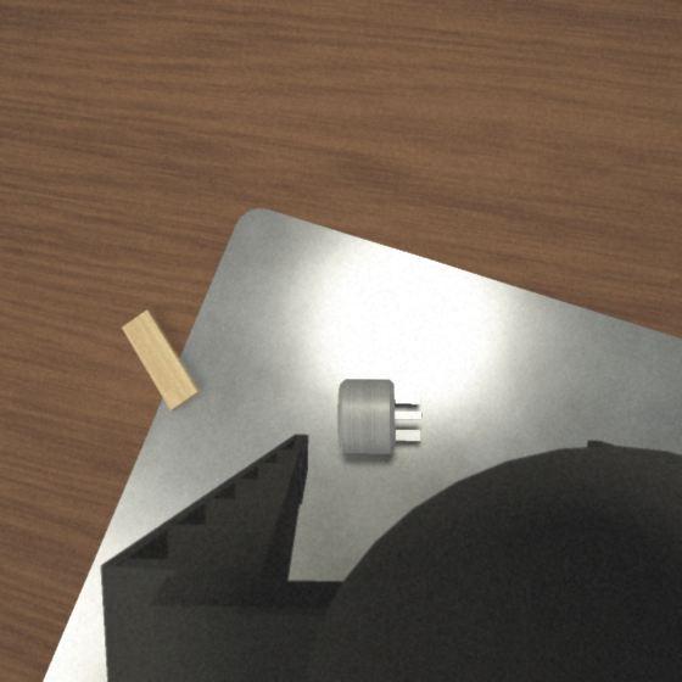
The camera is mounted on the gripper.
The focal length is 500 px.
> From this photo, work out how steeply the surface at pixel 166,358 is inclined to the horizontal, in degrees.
around 1 degree
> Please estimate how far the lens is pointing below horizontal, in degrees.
around 78 degrees
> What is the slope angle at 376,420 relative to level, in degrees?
around 4 degrees
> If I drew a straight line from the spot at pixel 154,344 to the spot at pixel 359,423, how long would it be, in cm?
around 15.4cm
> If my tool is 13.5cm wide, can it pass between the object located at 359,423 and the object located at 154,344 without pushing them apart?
no
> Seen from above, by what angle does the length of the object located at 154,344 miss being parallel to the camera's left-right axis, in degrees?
around 56 degrees
